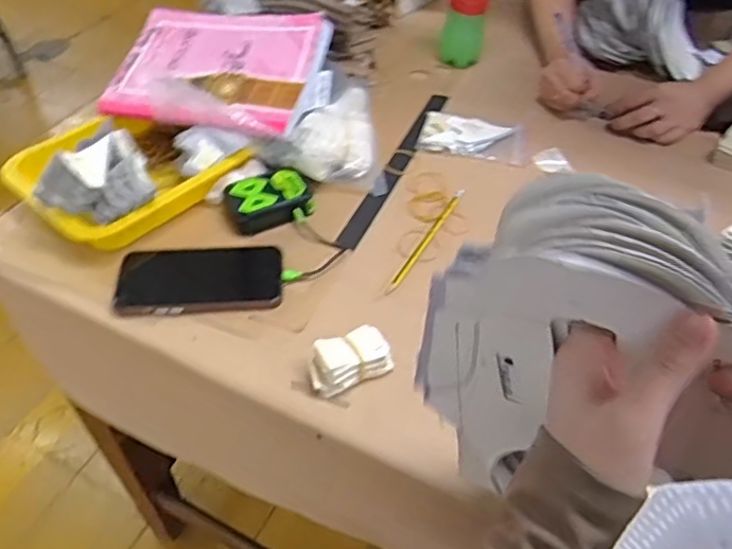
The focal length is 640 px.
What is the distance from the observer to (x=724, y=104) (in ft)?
2.594

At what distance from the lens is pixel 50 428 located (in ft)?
4.284

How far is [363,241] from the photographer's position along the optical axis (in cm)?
67.4

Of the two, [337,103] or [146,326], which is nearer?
[146,326]

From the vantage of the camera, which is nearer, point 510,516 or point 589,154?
point 510,516

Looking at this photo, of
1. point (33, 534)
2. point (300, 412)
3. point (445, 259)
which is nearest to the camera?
point (300, 412)

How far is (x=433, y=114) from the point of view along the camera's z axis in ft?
2.640

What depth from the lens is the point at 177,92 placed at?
2.256 ft

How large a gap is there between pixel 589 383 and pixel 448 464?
238mm

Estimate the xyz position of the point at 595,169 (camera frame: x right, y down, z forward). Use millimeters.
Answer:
(278, -128, 770)

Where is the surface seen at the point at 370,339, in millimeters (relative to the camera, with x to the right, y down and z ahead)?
(4, 57, 558)

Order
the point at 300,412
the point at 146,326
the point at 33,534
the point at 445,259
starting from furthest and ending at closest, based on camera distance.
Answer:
the point at 33,534
the point at 445,259
the point at 146,326
the point at 300,412

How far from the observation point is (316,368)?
0.541 meters

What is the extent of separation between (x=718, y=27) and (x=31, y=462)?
1.492 m

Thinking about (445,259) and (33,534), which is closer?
(445,259)

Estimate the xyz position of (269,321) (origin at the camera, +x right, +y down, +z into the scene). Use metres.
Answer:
(-0.091, 0.045, 0.601)

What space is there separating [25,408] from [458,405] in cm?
123.5

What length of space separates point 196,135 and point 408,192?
0.244 m

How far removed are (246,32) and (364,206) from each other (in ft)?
0.883

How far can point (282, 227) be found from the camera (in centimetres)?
67.3

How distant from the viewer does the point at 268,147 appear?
69.7 centimetres

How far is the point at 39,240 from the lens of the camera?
658mm

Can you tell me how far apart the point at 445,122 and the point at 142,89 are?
36.3 cm
